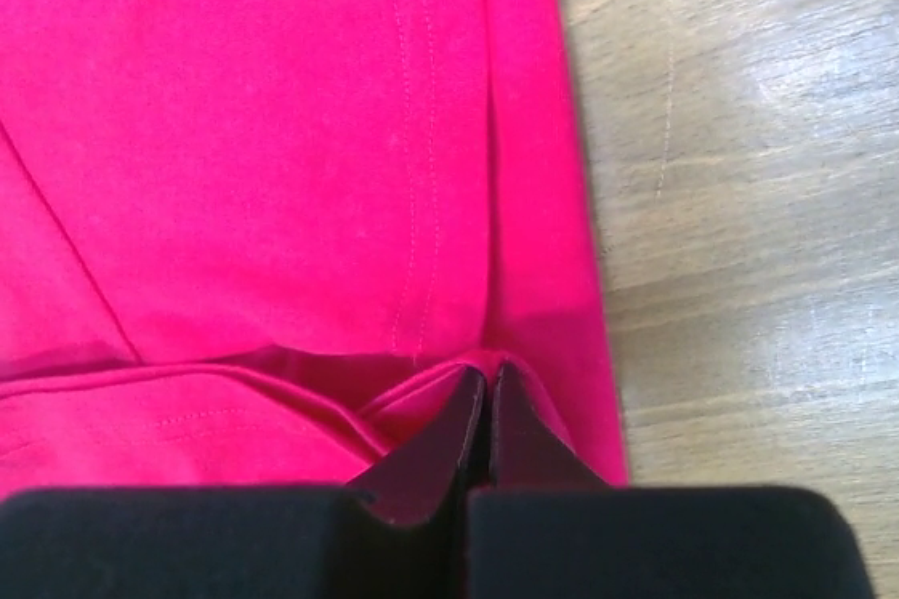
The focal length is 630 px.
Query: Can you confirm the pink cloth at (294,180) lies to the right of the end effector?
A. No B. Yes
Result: A
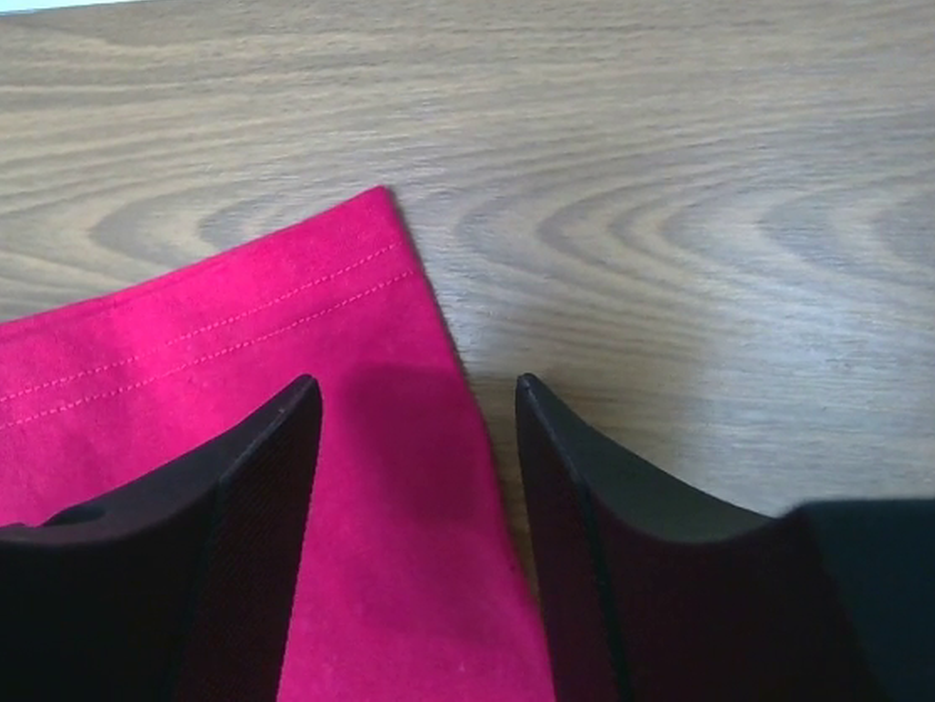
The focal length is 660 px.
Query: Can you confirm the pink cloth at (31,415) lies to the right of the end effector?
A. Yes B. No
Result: B
